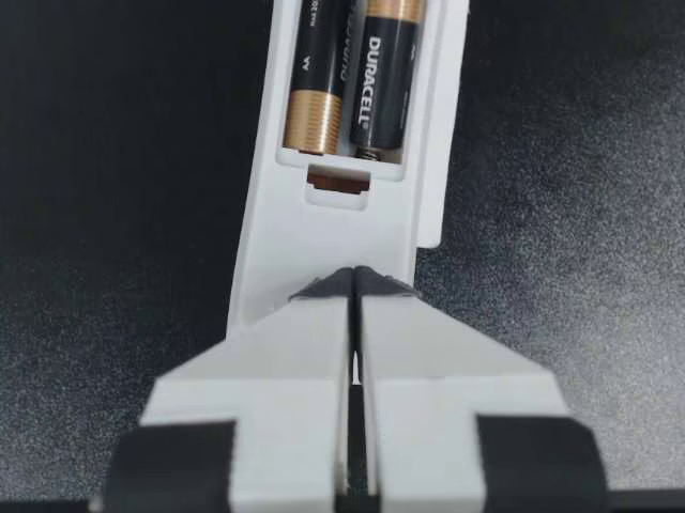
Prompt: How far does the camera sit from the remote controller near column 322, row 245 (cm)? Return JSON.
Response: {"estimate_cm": 15.9}

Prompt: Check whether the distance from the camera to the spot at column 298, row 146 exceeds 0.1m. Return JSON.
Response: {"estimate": true}

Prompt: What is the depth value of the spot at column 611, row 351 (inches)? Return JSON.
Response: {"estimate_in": 7.6}

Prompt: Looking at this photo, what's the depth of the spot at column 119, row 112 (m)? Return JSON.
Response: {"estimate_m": 0.189}

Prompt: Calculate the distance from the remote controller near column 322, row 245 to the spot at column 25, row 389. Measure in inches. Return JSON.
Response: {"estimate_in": 3.7}

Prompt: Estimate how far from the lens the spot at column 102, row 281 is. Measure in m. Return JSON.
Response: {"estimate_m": 0.186}

